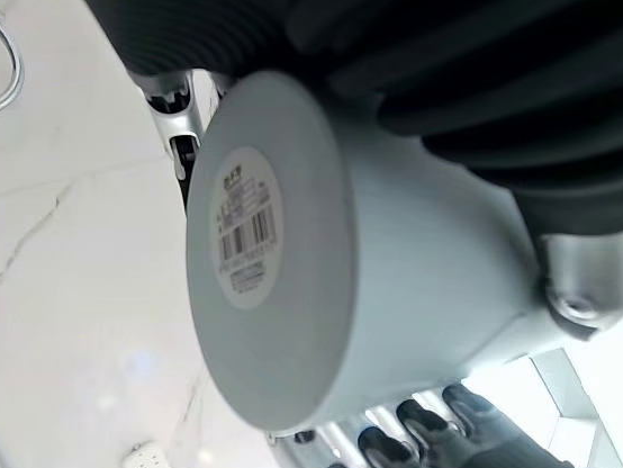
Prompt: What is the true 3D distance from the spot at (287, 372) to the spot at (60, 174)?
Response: 789mm

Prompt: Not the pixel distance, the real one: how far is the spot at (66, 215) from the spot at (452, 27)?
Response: 781mm

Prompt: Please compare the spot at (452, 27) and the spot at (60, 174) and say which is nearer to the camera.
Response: The spot at (452, 27)

